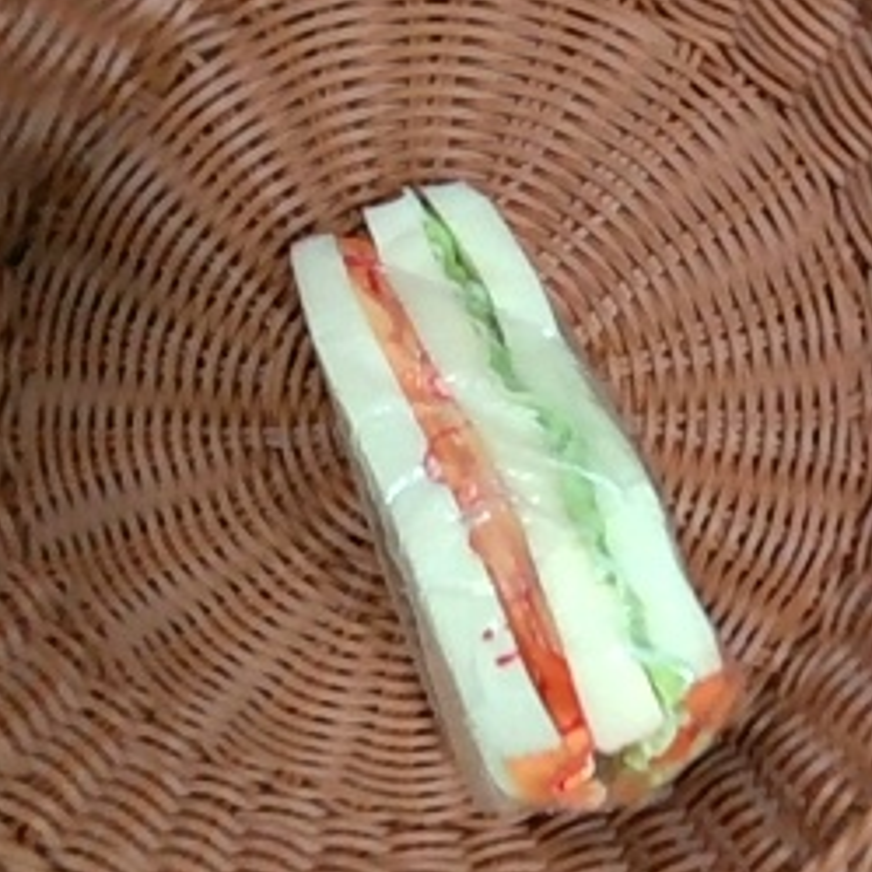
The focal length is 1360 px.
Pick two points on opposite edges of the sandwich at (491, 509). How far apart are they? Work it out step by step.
Physical size ≈ 5.1 cm
Opposite edges: (390, 554), (633, 446)
Size in the image = √((633 − 390)² + (554 − 446)²) = 266 px
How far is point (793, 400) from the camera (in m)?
0.336
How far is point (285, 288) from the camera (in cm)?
33.2
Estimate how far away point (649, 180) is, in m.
0.330
